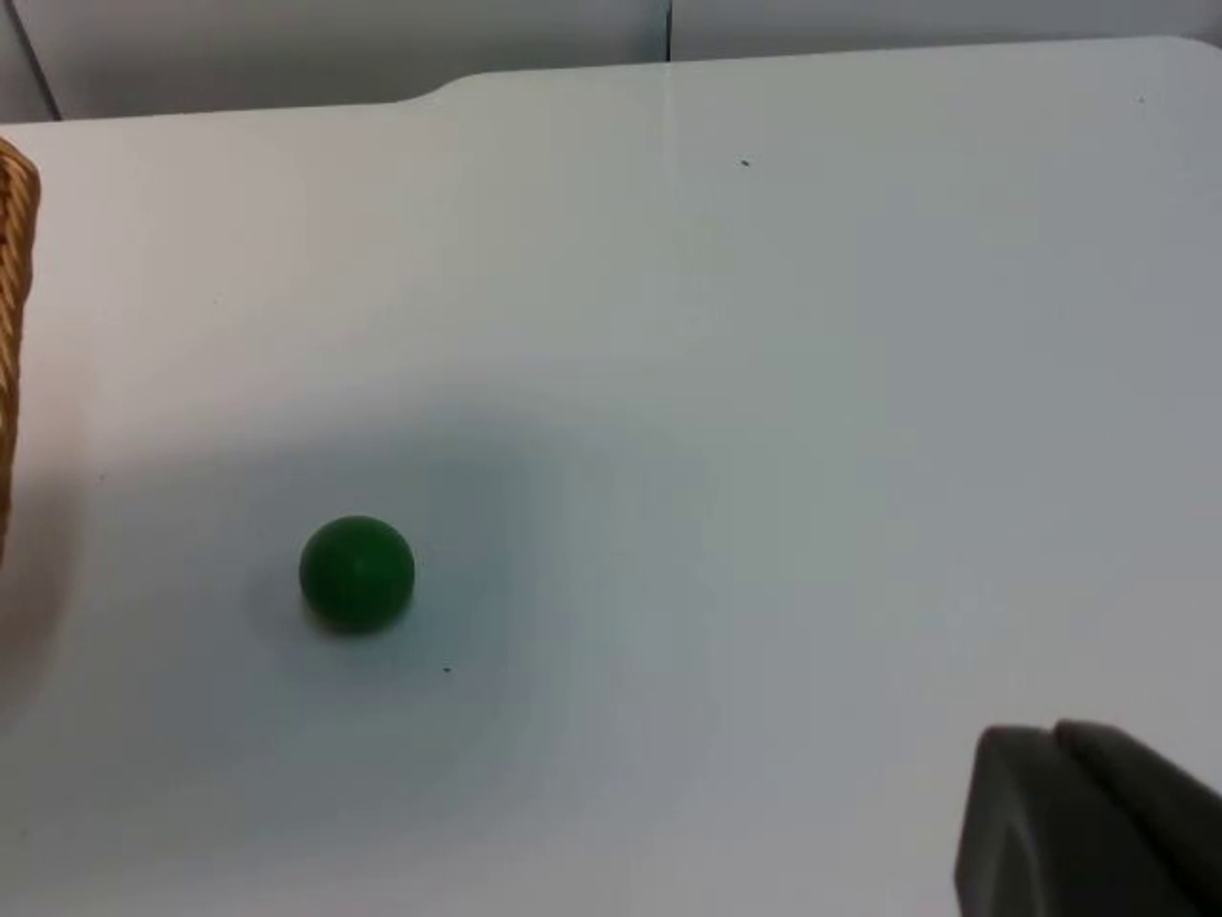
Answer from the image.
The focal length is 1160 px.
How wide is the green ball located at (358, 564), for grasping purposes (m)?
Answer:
0.042
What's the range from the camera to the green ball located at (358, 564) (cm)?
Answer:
44.4
